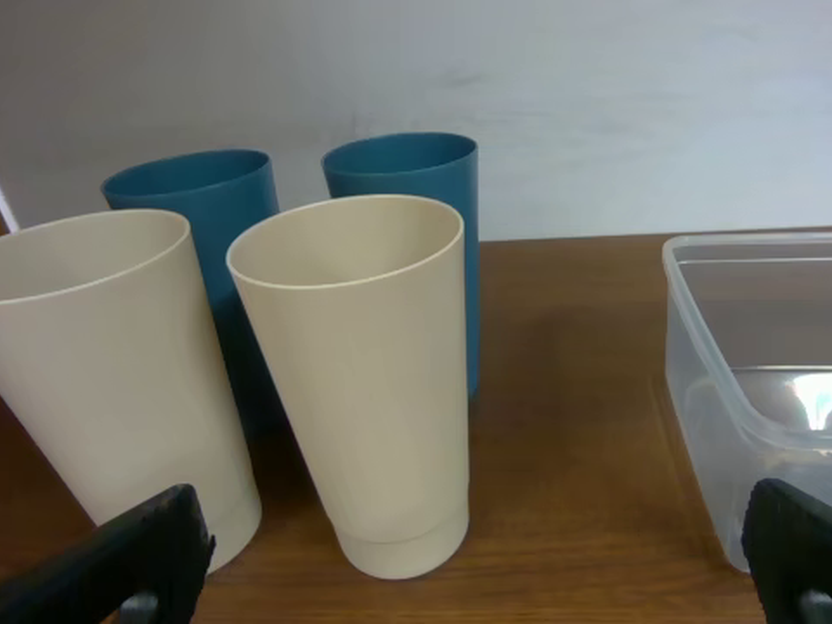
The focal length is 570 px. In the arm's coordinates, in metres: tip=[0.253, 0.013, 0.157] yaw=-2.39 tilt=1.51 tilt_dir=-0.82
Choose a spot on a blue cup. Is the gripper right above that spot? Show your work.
Blue cup: at (221, 210)
Going straight down, the gripper lands: below the picture
Offset right in the picture ~ -0.135 m
Offset up in the picture ~ 0.212 m
Picture right, in the arm's axes = (cos(yaw), sin(yaw)) = (cos(-2.39), sin(-2.39)) = (-0.731, -0.683)
Picture up, in the arm's axes = (-sin(yaw), cos(yaw)) = (0.683, -0.731)
Move = offset right * picture right + offset up * picture up = -0.135 * (-0.731, -0.683) + 0.212 * (0.683, -0.731) = (0.243, -0.063) m
Goal = tip + move = (0.253, 0.013) + (0.243, -0.063) = (0.496, -0.050) m
Distance to move = sqrt(0.243**2 + (-0.063)**2) = 0.251 m
Lined up (within 0.02 m)? 0.251 >= 0.02, so no
